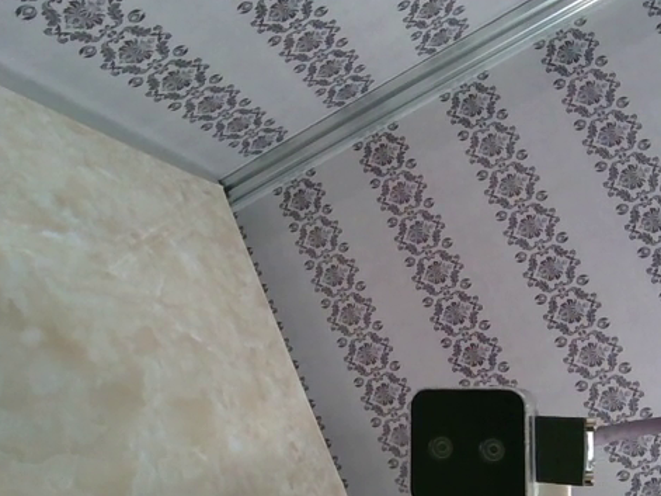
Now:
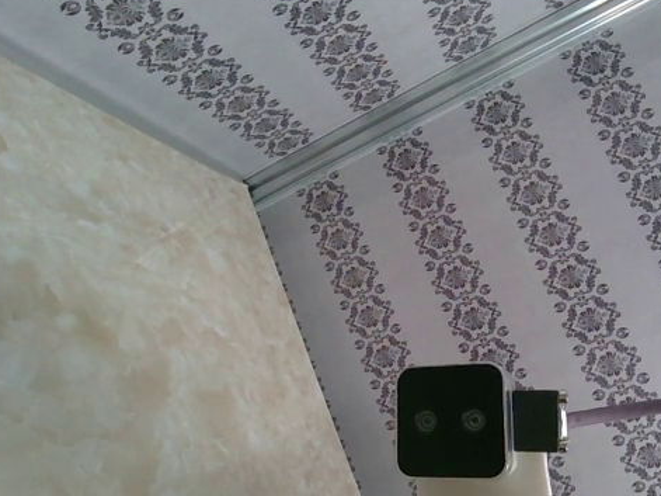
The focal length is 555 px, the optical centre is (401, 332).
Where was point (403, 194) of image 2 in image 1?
[381, 190]
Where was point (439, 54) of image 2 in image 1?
[412, 47]
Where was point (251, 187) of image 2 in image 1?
[227, 187]
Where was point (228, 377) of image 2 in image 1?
[205, 382]
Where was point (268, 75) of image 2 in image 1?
[237, 74]
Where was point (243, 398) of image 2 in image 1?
[222, 403]
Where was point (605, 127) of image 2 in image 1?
[581, 116]
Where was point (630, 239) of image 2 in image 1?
[609, 229]
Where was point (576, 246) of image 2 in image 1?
[554, 238]
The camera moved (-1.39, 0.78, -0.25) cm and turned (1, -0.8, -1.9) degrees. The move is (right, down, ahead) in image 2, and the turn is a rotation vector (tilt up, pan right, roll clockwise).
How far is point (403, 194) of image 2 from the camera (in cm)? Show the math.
Match in image 1: (381, 190)
Lens distortion: small
With the camera's turn undone = (381, 190) rotated by (-1, 0.8, 1.9) degrees = (393, 200)
Disparity in x = 393 - 403 = -10 px
Pixels from centre = 393 - 401 = -8 px
Depth = (focal length × move right - pixels from centre × move ahead) / disparity = (555 × (-1.39) - (-8) × (-0.25)) / (-10) = (-771.45 - 2) / (-10) = -773.45 / (-10) = 77.3 cm
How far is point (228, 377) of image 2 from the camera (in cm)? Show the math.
Match in image 1: (205, 382)
Lens distortion: small
With the camera's turn undone = (205, 382) rotated by (-1, 0.8, 1.9) degrees = (212, 385)
Disparity in x = 212 - 228 = -16 px
Pixels from centre = 212 - 401 = -189 px
Depth = (focal length × move right - pixels from centre × move ahead) / disparity = (555 × (-1.39) - (-189) × (-0.25)) / (-16) = (-771.45 - 47.25) / (-16) = -818.7 / (-16) = 51.2 cm
